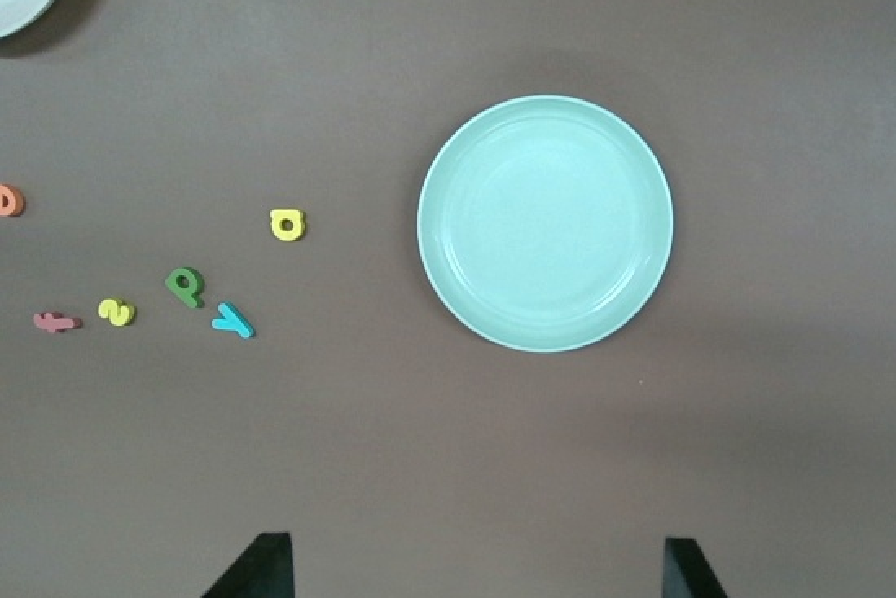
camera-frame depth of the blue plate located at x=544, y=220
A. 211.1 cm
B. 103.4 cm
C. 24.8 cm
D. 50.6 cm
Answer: D
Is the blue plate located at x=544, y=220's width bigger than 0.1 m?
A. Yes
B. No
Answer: A
